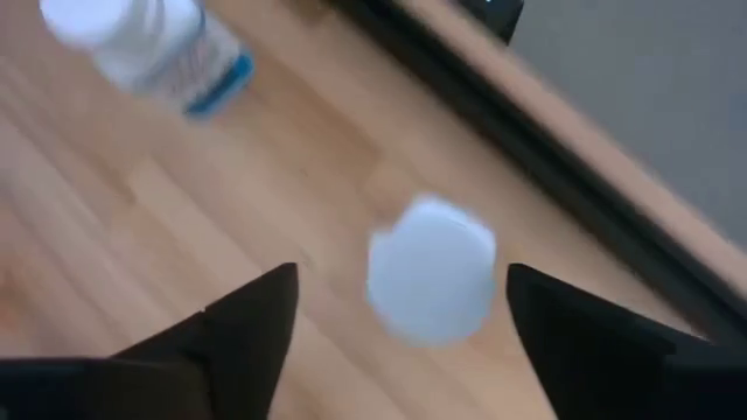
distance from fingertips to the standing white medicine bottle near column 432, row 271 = 0.01 metres
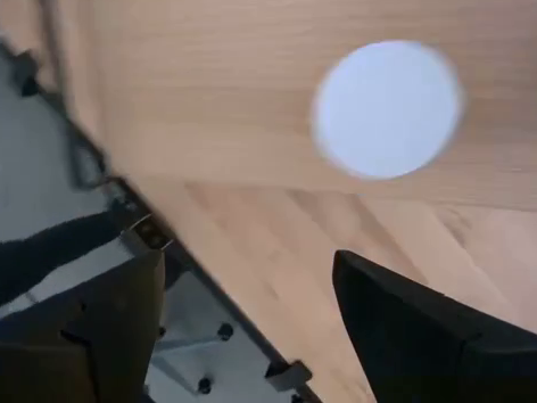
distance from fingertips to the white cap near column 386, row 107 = 0.07 metres
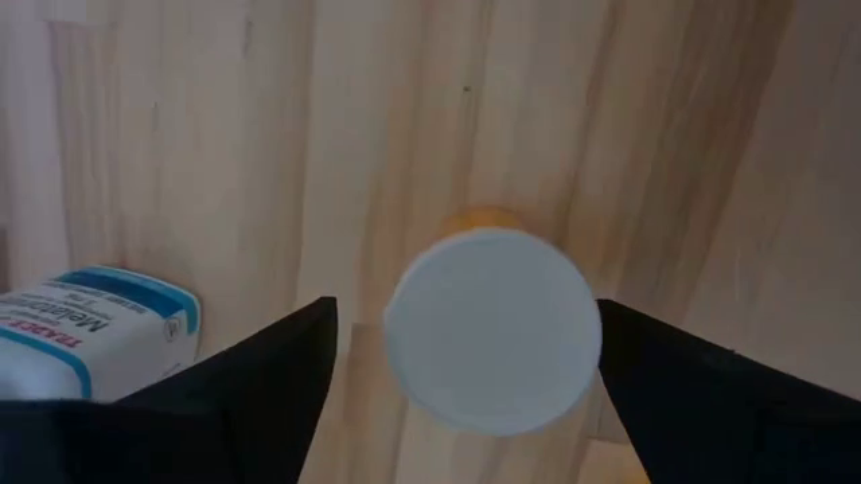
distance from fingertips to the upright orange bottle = 0.02 metres
